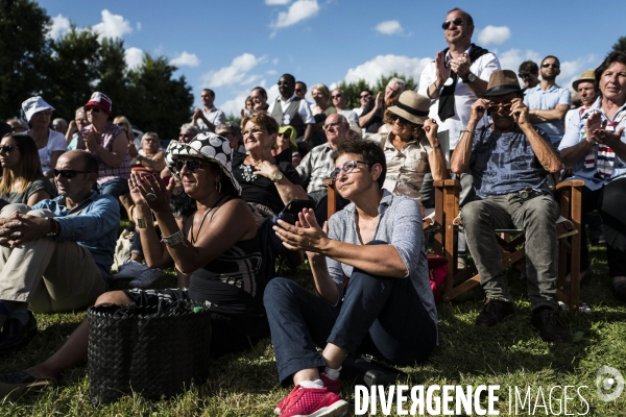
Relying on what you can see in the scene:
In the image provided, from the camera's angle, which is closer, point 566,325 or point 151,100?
point 566,325

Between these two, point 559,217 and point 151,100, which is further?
point 151,100

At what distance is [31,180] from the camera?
5016 mm

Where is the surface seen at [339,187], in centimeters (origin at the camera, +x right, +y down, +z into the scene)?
(15, -12, 312)

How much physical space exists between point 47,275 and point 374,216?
2.45m

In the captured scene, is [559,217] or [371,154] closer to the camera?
[371,154]

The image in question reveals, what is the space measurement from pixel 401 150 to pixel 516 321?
2.00 meters

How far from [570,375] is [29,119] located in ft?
25.0

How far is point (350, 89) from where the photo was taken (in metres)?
39.0

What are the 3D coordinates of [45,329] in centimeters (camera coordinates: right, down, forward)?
(-198, 90, 398)

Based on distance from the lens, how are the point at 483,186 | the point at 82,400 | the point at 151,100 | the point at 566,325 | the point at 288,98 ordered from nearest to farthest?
the point at 82,400 → the point at 566,325 → the point at 483,186 → the point at 288,98 → the point at 151,100

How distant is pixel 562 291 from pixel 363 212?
1964 millimetres

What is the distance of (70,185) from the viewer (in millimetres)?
4301

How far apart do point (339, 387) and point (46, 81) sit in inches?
1078

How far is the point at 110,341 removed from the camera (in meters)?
2.67

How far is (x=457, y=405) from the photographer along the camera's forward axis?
8.71ft

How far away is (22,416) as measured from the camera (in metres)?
2.64

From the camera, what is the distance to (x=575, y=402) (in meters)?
2.66

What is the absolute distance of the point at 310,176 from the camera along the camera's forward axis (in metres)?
6.52

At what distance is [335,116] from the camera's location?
6426 mm

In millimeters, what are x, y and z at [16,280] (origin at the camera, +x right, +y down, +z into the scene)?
(-1959, 478, 3549)

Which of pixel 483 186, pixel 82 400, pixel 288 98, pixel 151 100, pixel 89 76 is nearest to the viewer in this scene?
pixel 82 400

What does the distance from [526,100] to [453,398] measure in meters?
5.97
